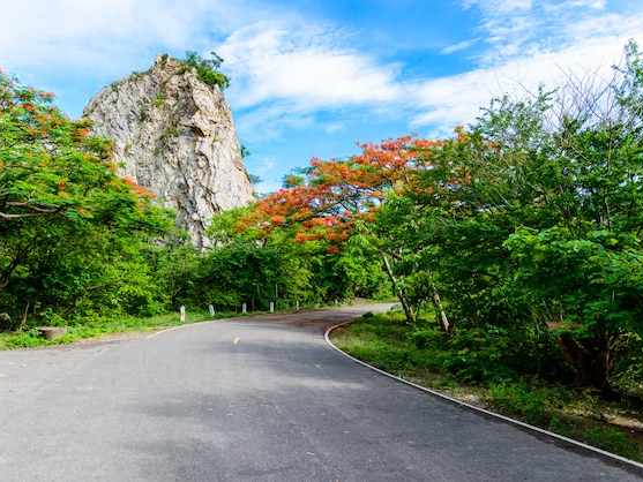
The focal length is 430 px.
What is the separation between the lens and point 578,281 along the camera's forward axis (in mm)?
6600

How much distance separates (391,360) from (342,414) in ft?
19.0

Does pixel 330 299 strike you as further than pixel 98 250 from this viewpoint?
Yes

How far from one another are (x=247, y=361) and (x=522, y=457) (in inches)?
271

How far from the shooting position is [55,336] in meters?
14.0

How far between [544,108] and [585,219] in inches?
106

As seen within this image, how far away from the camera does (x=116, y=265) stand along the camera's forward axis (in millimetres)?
25658

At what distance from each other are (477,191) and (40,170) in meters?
13.1

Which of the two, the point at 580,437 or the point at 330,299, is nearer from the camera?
the point at 580,437

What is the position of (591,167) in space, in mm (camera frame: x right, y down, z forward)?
(5363, -1456, 8559)

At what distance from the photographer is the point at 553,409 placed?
7.69 m

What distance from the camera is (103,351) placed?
11.9 metres

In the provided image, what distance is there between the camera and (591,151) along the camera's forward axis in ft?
27.2

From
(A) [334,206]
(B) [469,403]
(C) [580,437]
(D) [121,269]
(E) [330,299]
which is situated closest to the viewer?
(C) [580,437]

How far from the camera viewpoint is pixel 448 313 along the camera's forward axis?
15697 millimetres

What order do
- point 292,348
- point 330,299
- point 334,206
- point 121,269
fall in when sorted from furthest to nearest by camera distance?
point 330,299, point 121,269, point 334,206, point 292,348

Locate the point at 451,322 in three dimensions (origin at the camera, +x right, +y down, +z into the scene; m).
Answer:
(4.95, 3.09, 16.28)

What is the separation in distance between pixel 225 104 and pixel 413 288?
43.1 meters

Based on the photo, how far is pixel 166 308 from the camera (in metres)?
30.4

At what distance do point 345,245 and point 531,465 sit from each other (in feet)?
59.4

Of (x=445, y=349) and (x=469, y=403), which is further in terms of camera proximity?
(x=445, y=349)

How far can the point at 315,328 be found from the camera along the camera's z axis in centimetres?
2054

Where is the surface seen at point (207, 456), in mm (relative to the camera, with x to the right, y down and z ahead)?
(-1256, 2363, 4665)
